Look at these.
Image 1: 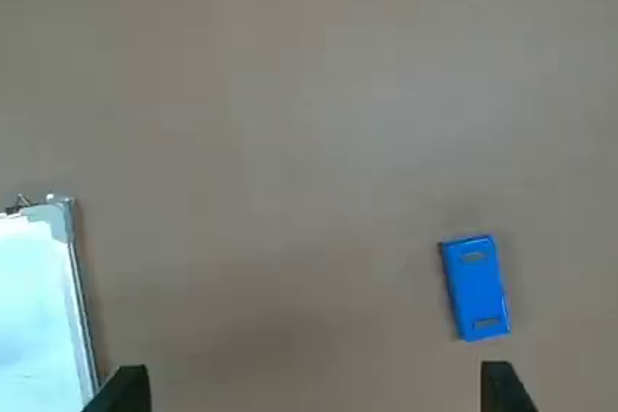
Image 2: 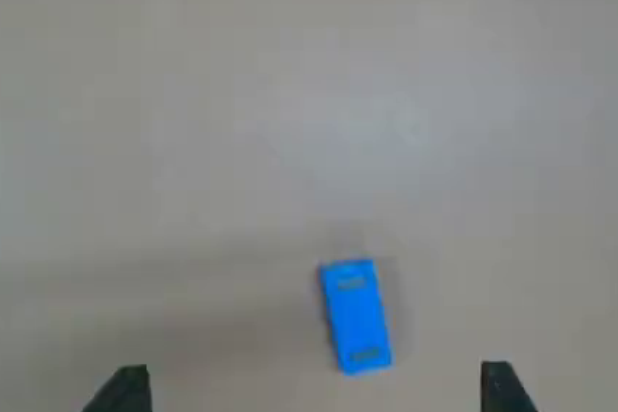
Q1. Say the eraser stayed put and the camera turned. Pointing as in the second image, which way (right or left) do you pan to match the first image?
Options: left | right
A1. left

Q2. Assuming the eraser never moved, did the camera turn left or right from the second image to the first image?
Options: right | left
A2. left

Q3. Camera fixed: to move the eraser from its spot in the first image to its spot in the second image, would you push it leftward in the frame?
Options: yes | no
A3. yes

